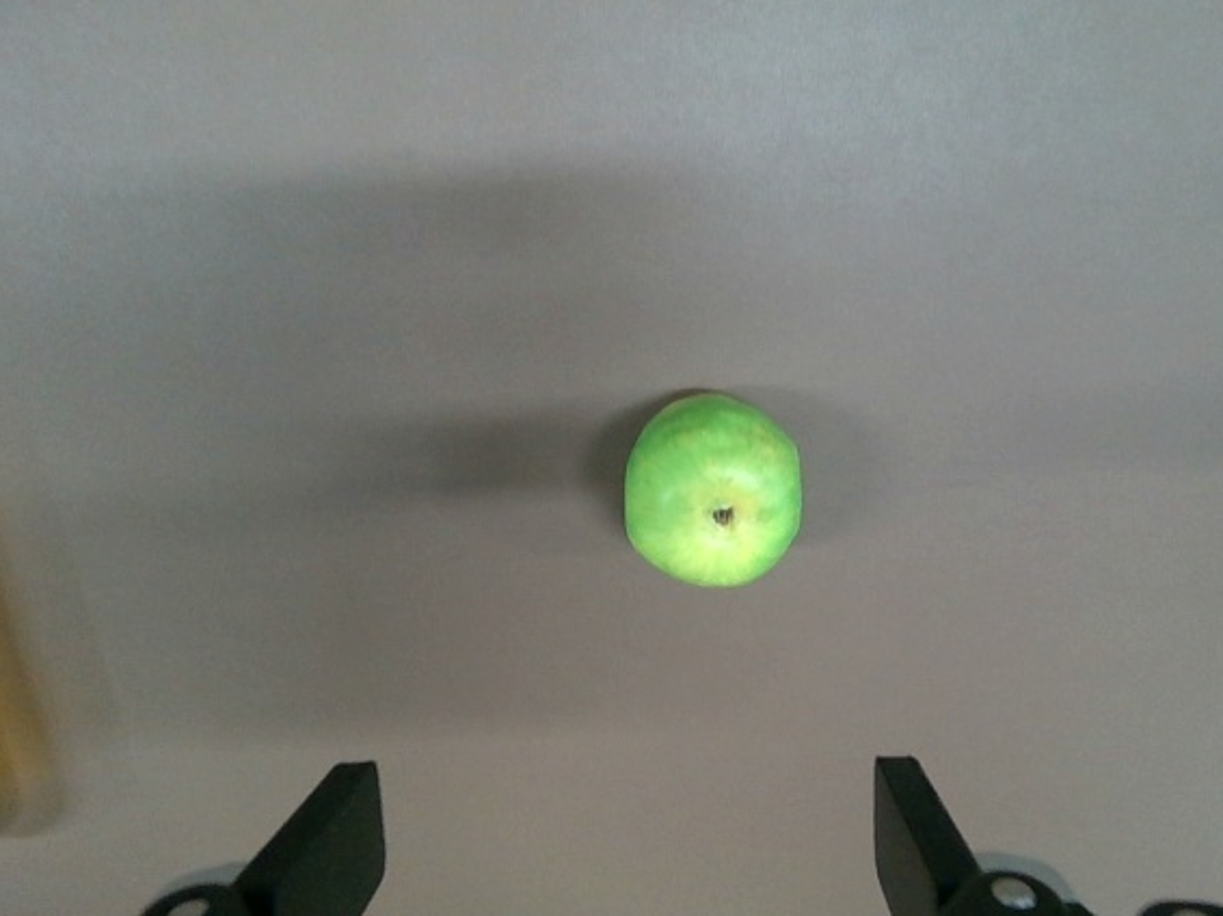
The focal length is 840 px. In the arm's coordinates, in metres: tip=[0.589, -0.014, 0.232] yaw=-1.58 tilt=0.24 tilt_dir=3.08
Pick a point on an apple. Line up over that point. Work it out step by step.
Apple: at (714, 478)
Going straight down, the gripper lands at: (655, 460)
Gap right in the picture ≈ 0.023 m
Gap up in the picture ≈ -0.005 m
Picture right, in the arm's axes = (cos(yaw), sin(yaw)) = (cos(-1.58), sin(-1.58)) = (-0.009, -1.000)
Picture up, in the arm's axes = (-sin(yaw), cos(yaw)) = (1.000, -0.009)
Move = gap right × picture right + gap up × picture up = 0.023 × (-0.009, -1.000) + (-0.005) × (1.000, -0.009) = (-0.005, -0.023) m
New position = tip + move = (0.589, -0.014) + (-0.005, -0.023) = (0.584, -0.037) m
Distance to move = √((-0.005)² + (-0.023)²) = 0.024 m
Lined up before the move (within 0.02 m)? 0.024 ≥ 0.02, so no
